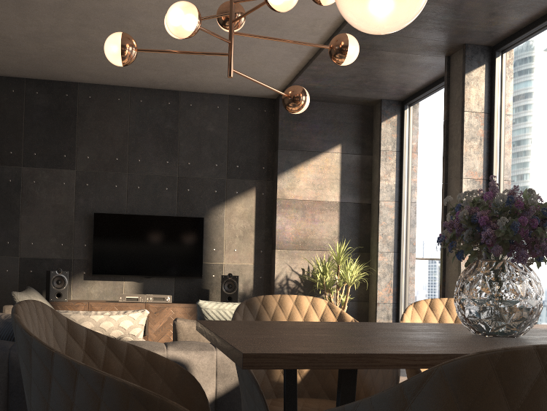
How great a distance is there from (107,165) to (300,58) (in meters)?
2.59

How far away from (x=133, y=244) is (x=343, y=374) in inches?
250

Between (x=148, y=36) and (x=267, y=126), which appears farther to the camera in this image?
(x=267, y=126)

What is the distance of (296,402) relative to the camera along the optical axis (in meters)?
1.73

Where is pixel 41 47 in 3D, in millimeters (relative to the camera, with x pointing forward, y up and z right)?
(6401, 1533, -2266)

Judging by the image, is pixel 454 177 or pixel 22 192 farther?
pixel 22 192

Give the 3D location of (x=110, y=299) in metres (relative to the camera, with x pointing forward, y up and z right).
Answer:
(7.36, -1.09, -1.89)

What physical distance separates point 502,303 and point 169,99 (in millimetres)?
6620

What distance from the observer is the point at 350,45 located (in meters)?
4.02

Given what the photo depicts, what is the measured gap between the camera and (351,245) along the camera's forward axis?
7880mm

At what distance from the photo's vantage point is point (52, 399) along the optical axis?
1246 mm

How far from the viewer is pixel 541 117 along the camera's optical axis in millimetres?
5263

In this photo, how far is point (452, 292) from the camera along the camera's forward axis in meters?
5.89

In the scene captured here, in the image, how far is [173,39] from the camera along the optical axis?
6097 millimetres

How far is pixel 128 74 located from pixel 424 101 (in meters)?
3.29

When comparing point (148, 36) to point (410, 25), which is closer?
point (410, 25)

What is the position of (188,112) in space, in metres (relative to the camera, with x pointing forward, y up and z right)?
(7.78, 1.11, -1.02)

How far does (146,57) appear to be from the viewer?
21.7 feet

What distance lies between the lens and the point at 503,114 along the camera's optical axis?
5793 millimetres

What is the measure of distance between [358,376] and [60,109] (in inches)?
242

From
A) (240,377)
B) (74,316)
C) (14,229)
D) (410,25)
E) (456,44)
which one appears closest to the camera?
(240,377)

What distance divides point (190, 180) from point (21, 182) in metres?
1.92

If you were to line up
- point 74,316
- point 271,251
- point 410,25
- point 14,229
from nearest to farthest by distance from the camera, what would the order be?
point 74,316 → point 410,25 → point 14,229 → point 271,251
